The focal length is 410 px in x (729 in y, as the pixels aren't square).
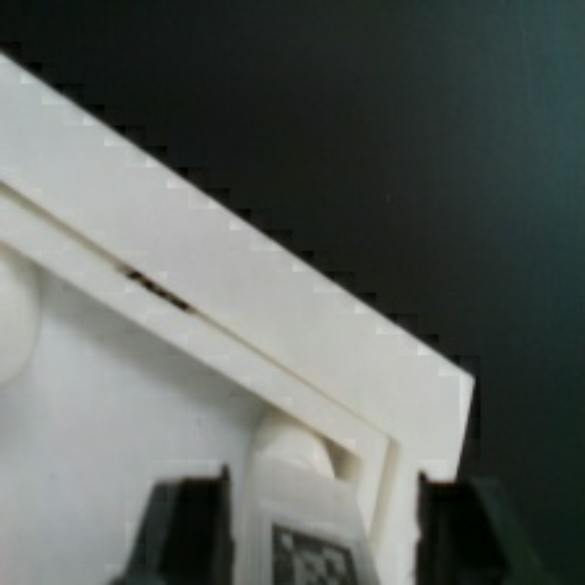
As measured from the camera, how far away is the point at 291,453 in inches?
5.15

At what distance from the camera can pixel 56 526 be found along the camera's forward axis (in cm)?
15.2

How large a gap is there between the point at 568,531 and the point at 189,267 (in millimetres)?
163

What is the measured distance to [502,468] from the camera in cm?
16.7

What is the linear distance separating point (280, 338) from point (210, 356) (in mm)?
22

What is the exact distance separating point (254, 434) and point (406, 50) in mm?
100

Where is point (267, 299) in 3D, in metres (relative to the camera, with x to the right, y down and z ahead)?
(-0.009, 0.002, 0.128)

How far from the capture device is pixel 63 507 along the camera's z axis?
15.2cm

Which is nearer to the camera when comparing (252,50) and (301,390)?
(301,390)

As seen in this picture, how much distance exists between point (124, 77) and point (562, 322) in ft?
0.582

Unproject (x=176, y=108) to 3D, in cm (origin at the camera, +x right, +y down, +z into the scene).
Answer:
(-4.4, -3.7, 15.1)

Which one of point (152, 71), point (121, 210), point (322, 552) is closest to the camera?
point (322, 552)

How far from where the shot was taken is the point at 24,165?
12.1cm

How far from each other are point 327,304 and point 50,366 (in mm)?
101

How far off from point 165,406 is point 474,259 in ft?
0.402

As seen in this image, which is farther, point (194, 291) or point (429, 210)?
point (429, 210)

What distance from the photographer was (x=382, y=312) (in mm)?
161

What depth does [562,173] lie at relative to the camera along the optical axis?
0.164 metres

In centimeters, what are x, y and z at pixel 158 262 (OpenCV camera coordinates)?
(-4.2, -0.4, 12.5)

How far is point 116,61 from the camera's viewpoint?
14.9cm

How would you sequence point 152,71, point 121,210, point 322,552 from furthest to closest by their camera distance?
1. point 152,71
2. point 121,210
3. point 322,552

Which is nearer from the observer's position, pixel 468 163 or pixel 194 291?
pixel 194 291

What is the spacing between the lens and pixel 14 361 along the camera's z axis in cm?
14.2
